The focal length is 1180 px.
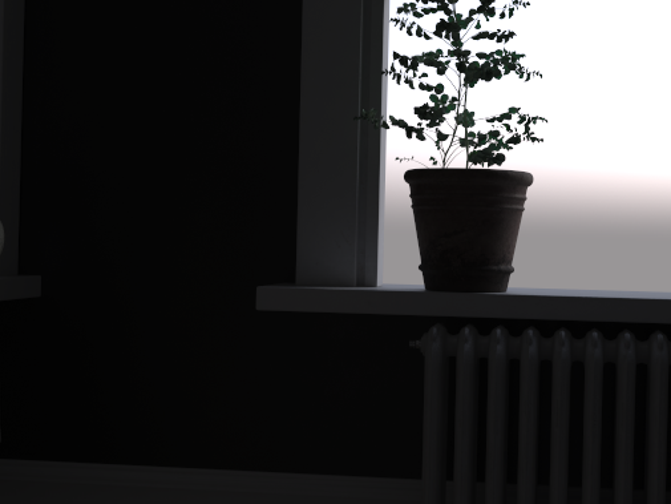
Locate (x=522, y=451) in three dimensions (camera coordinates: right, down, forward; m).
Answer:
(0.50, 0.54, 3.14)

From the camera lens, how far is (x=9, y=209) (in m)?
3.78

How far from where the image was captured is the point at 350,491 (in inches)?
142

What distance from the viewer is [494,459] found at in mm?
3152

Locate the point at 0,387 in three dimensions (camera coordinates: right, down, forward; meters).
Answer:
(-1.06, 0.43, 3.87)

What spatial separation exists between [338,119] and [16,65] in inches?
41.9

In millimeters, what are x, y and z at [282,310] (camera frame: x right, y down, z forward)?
(-147, 165, 3368)

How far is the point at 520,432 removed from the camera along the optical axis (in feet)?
10.3

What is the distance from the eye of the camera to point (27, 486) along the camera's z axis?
3829 millimetres

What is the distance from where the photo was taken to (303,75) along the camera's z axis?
3.51 meters

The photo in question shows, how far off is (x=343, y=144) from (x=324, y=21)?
0.37 metres

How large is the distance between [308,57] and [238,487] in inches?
52.3

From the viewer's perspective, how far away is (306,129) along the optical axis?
3507 mm

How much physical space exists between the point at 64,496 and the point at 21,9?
154 centimetres

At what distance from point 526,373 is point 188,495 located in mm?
1208

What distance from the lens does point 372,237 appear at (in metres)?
3.50

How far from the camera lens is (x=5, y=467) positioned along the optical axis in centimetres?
386

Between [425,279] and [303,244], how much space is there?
398 mm
